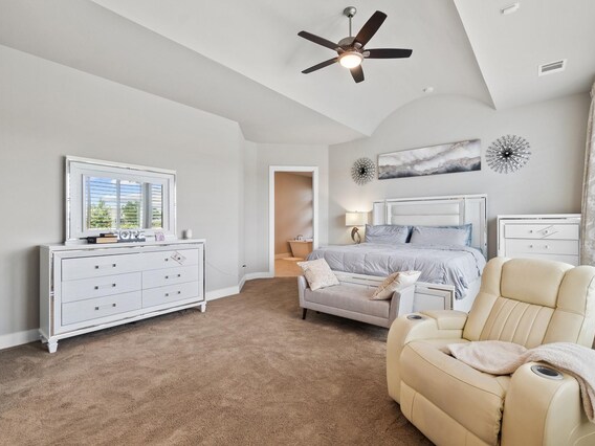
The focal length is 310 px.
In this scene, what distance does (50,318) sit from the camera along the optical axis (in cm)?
288

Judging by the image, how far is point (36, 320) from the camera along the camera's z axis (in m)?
3.20

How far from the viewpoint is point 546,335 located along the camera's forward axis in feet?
5.31

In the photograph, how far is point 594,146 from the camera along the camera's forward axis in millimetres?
3284

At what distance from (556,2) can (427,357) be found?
9.66 feet

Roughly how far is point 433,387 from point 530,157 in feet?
14.0

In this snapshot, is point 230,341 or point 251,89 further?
point 251,89

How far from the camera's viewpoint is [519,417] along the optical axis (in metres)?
1.16

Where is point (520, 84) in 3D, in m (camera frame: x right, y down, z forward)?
(2.78, -1.73, 3.69)

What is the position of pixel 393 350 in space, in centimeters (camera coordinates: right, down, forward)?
(60, 79, 187)

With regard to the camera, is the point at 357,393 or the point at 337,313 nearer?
the point at 357,393

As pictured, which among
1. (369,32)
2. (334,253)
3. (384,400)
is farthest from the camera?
(334,253)

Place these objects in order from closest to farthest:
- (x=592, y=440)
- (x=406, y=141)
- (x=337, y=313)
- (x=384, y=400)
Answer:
(x=592, y=440)
(x=384, y=400)
(x=337, y=313)
(x=406, y=141)

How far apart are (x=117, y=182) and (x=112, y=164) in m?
0.21

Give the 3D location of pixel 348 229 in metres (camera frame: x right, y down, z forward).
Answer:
(1.07, 0.14, 6.37)

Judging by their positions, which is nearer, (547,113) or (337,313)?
(337,313)

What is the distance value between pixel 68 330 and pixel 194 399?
66.7 inches

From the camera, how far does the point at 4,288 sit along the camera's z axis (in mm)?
3039

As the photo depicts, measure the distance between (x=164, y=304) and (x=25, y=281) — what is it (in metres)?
1.30

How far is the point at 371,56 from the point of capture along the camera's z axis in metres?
3.04

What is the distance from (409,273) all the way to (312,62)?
2800 millimetres

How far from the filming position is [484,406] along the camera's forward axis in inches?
49.5

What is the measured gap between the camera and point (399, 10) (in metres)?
3.16
